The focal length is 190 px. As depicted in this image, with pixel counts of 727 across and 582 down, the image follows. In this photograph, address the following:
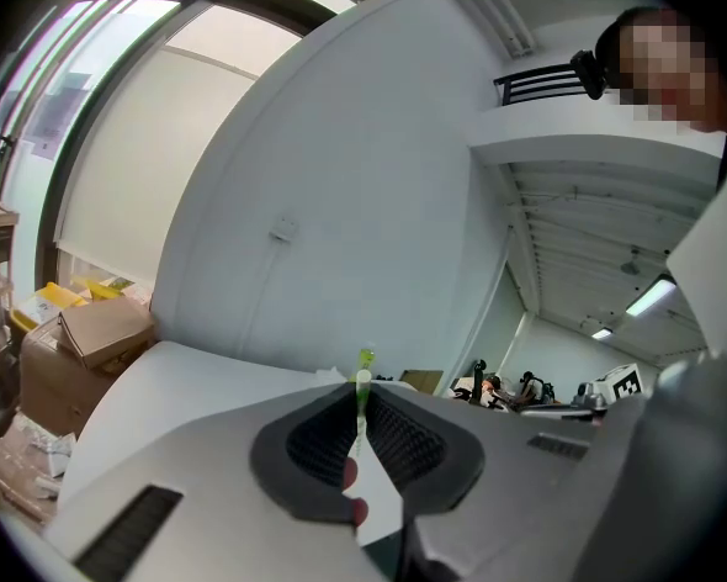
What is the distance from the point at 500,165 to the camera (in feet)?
3.72

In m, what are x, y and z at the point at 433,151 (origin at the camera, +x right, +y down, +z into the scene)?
(0.393, -0.794, 0.880)

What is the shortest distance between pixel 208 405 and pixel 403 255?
0.99 m

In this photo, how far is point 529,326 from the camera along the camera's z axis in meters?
3.90

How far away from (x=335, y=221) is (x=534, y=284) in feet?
12.30

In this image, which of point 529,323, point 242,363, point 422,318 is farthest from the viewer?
point 529,323

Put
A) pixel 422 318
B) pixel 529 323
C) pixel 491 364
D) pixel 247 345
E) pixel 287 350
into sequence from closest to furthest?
pixel 247 345, pixel 287 350, pixel 422 318, pixel 491 364, pixel 529 323

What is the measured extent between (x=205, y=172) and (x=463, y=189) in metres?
1.40

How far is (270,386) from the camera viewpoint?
1.735ft

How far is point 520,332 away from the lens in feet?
13.18

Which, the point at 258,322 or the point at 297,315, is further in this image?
the point at 297,315

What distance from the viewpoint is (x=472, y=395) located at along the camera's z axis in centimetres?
243.6

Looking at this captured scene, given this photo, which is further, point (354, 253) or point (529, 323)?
point (529, 323)

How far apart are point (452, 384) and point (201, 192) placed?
3.17 metres

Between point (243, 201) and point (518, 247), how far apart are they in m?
2.79

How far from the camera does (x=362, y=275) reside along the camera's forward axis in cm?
86.6

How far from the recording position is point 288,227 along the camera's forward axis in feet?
2.06

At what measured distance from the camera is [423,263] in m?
1.07

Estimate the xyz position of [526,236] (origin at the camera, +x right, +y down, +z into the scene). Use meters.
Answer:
(2.028, -0.697, 1.839)

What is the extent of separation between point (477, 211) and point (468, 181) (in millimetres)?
254

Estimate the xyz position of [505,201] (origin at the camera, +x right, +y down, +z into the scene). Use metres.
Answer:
(1.342, -0.854, 1.418)

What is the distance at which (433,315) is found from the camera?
1277mm

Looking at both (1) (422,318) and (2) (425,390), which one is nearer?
(1) (422,318)
